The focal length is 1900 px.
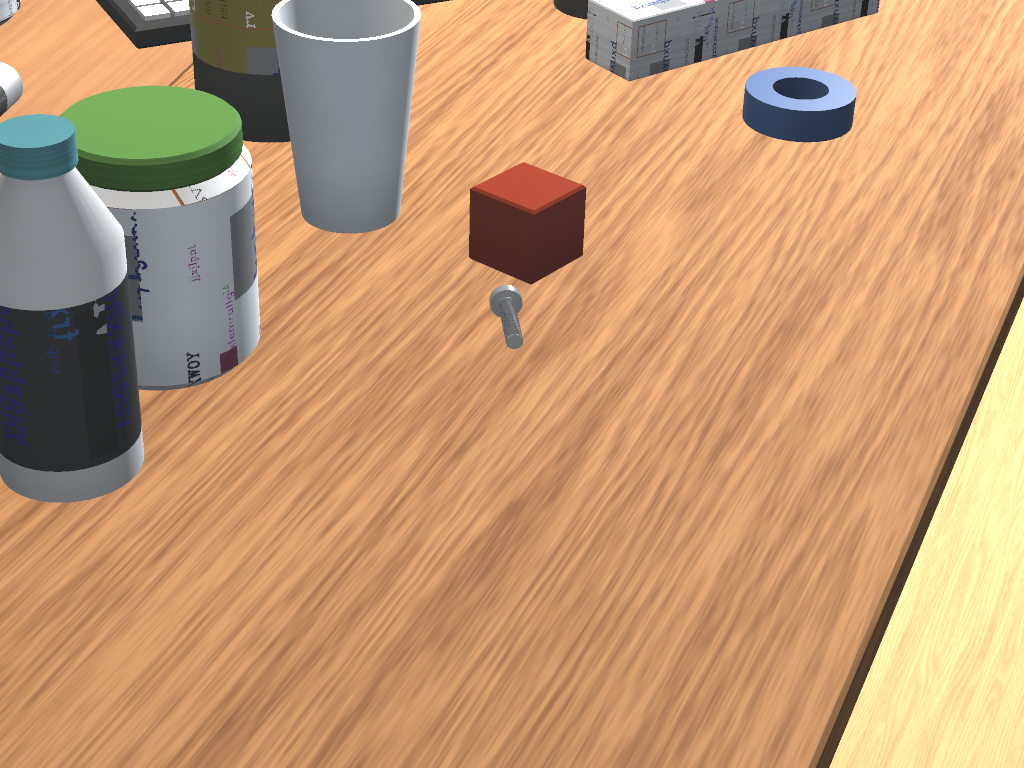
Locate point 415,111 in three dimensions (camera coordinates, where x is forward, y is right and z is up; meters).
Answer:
(1.089, -0.055, 0.156)

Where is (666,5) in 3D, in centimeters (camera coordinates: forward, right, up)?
(113.4, 9.2, 22.6)

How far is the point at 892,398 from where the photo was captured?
0.84 meters

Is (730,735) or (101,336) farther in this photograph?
(101,336)

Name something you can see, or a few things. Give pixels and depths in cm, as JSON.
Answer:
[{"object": "jar", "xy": [177, 225], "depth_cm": 78.5}, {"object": "bottle", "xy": [62, 324], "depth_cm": 71.7}]

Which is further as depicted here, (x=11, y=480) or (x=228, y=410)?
(x=228, y=410)

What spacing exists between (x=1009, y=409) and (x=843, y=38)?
903 millimetres

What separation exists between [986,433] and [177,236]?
1.34 meters

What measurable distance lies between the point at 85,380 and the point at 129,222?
0.265 ft

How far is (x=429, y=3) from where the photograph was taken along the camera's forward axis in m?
1.23

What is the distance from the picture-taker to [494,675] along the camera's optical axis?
2.222ft

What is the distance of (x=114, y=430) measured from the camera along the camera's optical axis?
753mm

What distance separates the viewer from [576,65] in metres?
1.15

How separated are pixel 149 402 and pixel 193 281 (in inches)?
2.35

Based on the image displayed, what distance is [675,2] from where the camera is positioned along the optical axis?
113.9cm

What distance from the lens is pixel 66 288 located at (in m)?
0.71

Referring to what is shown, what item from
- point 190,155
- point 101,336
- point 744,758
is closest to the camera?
point 744,758

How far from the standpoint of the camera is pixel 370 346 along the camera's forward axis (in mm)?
867
